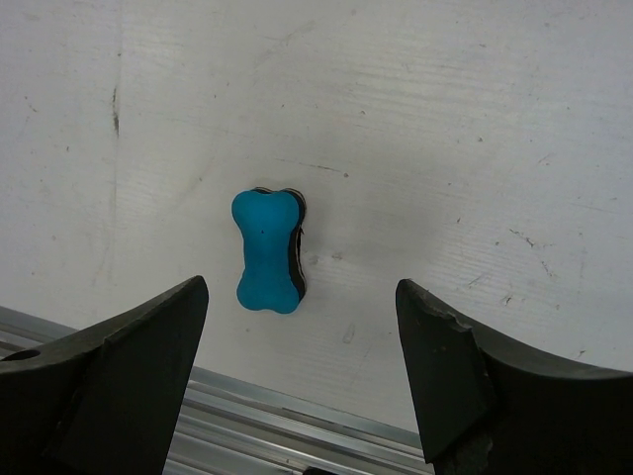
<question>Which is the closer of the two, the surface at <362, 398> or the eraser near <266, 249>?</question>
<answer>It's the eraser near <266, 249>.</answer>
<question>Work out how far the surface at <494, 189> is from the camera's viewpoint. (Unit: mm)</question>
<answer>Roughly 206 millimeters.</answer>
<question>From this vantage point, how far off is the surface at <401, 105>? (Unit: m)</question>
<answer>0.205 meters from the camera.</answer>
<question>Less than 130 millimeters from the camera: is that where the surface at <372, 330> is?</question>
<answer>no</answer>
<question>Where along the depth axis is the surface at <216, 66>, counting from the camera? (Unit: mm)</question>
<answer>Looks like 219 millimeters.</answer>
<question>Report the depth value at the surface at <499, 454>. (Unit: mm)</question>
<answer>70 millimeters or so.</answer>
